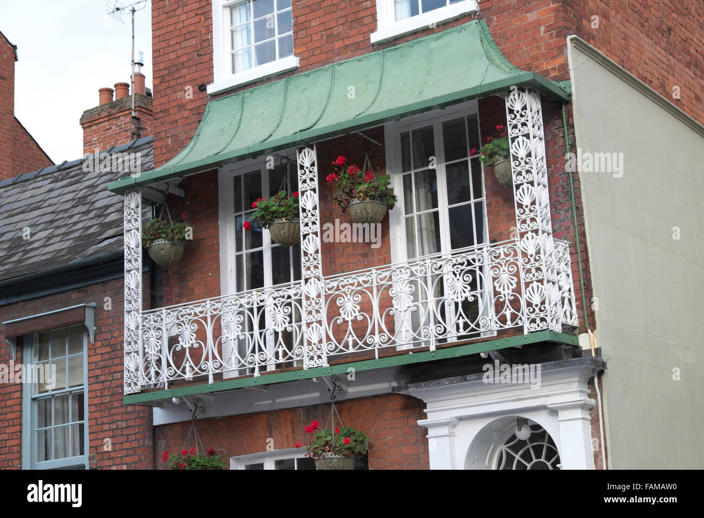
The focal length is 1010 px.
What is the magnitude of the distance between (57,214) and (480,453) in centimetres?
803

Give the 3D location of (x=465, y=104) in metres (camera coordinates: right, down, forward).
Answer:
(1.22, -1.65, 10.80)

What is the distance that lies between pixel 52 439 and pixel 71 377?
2.80 feet

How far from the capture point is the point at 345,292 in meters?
10.4

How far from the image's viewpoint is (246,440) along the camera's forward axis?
11.4 metres

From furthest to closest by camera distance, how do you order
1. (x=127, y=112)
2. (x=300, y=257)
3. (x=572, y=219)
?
(x=127, y=112), (x=300, y=257), (x=572, y=219)

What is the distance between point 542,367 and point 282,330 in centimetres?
292

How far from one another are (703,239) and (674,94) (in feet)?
6.01

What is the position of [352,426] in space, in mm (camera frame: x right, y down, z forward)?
(9, 1788, 10773)

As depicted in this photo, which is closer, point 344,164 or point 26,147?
point 344,164

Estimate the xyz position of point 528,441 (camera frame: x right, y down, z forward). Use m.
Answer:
(1.78, 1.84, 10.16)

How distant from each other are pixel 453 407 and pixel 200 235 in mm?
4090

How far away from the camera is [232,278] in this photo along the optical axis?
39.6ft

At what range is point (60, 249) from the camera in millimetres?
13812

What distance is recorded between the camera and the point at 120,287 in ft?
41.9

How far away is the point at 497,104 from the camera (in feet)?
34.5

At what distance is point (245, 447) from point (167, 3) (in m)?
5.93

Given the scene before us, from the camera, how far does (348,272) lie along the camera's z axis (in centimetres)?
1049

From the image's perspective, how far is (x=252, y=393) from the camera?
11.5 metres

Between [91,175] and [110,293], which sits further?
[91,175]

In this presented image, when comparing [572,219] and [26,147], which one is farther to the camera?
[26,147]

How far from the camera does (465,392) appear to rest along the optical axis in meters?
9.91

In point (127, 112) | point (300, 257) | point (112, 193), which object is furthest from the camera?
point (127, 112)
